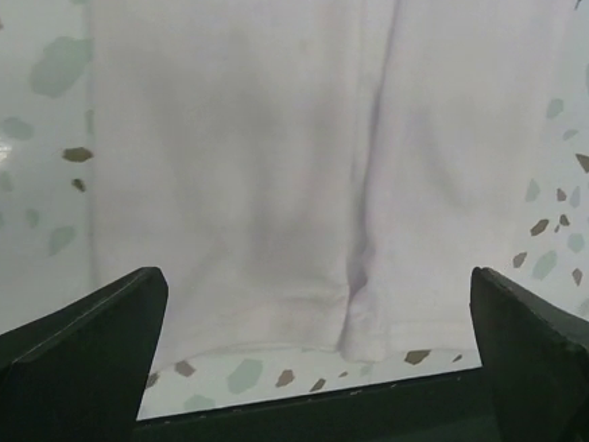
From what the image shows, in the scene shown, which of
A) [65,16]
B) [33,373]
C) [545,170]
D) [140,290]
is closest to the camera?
[33,373]

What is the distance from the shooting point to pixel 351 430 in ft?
0.992

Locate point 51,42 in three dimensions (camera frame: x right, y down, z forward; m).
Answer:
(-0.090, -0.066, 0.199)

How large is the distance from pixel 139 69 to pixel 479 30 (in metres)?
0.161

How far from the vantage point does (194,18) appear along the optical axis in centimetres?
21.0

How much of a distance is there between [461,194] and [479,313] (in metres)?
0.150

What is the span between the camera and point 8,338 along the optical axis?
101mm

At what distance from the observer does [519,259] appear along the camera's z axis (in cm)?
30.6

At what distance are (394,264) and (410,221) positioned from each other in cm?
2.5

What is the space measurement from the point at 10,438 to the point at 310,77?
0.183 meters

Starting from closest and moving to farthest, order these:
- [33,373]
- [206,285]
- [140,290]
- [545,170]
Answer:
1. [33,373]
2. [140,290]
3. [206,285]
4. [545,170]

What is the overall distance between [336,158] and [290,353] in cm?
10.5

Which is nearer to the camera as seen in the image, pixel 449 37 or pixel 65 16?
pixel 65 16

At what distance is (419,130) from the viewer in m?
0.257

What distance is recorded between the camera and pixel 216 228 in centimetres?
24.3

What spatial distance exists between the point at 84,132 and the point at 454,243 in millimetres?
193

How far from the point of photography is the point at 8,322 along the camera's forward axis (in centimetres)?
22.9

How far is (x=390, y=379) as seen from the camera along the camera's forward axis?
0.304m

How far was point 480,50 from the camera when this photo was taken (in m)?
0.252

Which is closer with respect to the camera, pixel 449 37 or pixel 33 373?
pixel 33 373

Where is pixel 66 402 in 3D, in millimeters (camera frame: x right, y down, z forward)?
(-41, 33, 101)

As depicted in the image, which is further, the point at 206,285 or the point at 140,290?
the point at 206,285

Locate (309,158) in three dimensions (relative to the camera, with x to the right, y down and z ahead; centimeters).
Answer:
(0.7, -2.9, 24.4)
